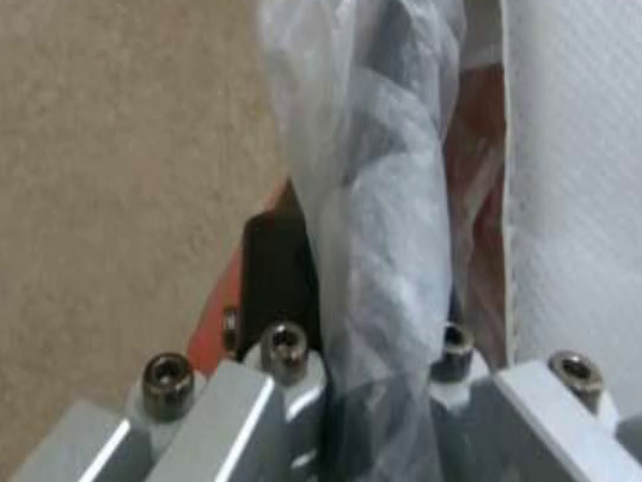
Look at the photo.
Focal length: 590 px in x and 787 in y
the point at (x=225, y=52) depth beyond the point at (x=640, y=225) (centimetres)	38.1
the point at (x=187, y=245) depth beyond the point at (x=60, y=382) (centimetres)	6.2
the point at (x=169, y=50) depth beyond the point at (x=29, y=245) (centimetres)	9.1
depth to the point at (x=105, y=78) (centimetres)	48.7
